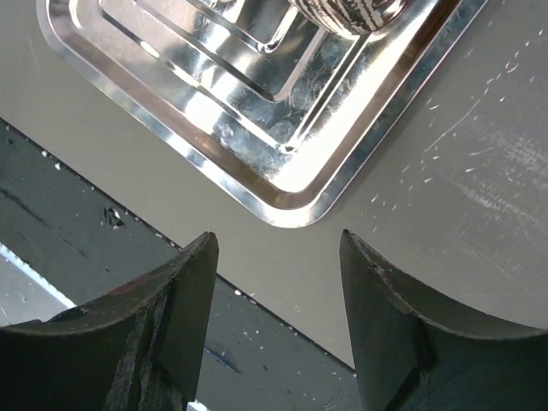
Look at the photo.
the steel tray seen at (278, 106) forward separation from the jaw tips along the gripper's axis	11.4 centimetres
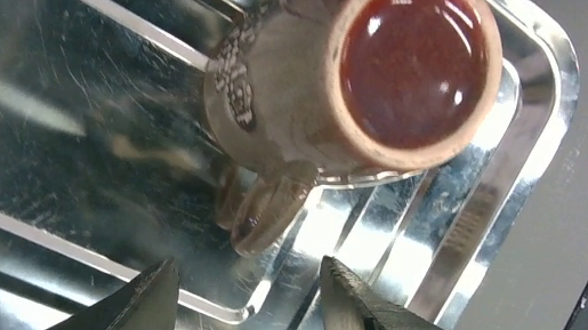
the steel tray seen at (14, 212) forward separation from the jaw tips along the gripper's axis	2.1 centimetres
